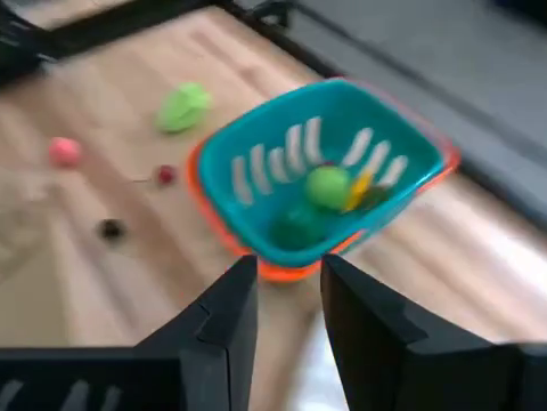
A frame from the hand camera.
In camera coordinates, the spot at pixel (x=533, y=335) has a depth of 36 cm.
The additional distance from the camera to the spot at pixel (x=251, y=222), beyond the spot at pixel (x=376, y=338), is 34 cm.
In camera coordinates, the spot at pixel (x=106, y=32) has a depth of 59 cm.
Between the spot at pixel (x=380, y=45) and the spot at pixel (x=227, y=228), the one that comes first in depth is the spot at pixel (x=227, y=228).
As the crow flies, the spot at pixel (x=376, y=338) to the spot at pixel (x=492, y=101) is 229 cm.
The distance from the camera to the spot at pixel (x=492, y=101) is 198 cm.
